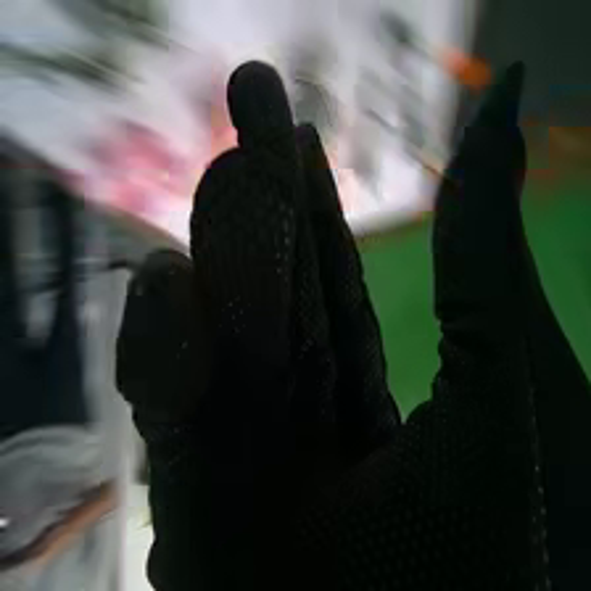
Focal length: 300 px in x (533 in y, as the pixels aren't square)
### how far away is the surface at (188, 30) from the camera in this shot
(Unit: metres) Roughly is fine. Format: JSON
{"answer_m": 0.17}

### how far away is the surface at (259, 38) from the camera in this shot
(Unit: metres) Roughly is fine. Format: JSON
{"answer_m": 0.18}

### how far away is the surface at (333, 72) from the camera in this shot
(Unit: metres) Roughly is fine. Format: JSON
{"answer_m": 0.21}

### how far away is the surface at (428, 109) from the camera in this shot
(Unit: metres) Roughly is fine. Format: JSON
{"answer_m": 0.25}

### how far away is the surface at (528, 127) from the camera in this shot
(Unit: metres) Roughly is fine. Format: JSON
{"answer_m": 0.29}

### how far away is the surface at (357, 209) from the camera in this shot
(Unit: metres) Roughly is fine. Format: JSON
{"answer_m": 0.38}

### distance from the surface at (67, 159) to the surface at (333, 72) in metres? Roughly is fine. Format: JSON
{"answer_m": 0.22}

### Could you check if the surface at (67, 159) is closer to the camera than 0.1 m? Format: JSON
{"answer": false}

